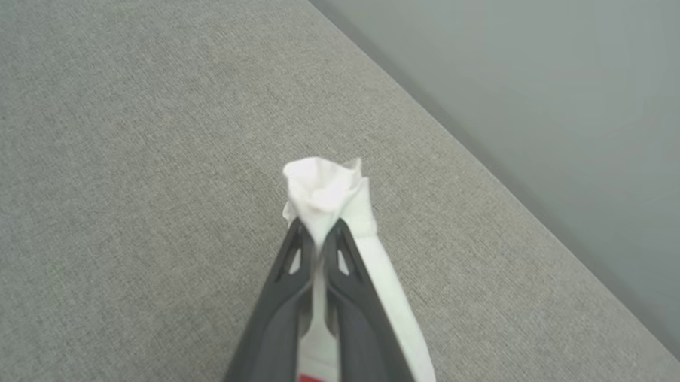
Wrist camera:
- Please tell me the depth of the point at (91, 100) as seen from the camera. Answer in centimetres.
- 23.0 cm
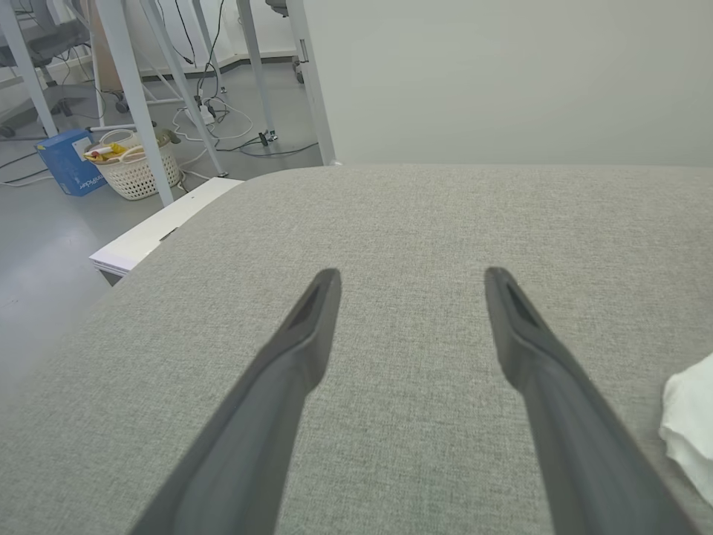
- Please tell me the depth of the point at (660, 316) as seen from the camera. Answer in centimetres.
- 18.2 cm
